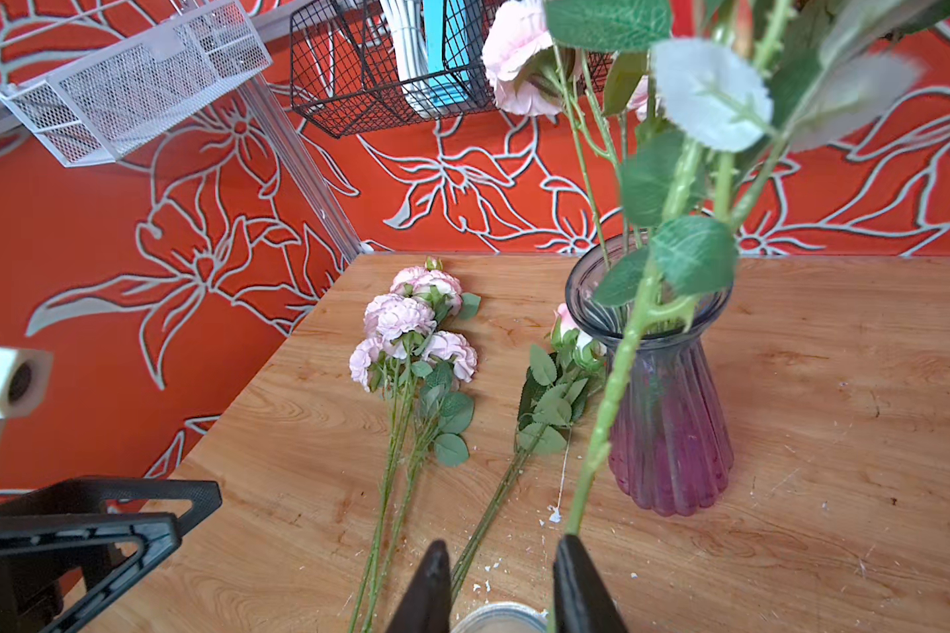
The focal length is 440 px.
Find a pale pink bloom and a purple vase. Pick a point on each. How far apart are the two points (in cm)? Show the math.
Pale pink bloom: at (446, 346), depth ≈ 55.9 cm
Purple vase: at (671, 446), depth ≈ 32.3 cm
Gap across the image ≈ 20.0 cm
Depth gap = 55.9 - 32.3 = 23.6 cm
Distance = √(gap across the image² + depth gap²) = √(20.0² + 23.6²) = 30.9 cm
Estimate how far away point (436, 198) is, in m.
0.77
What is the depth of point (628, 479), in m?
0.38
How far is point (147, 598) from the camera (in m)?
0.50
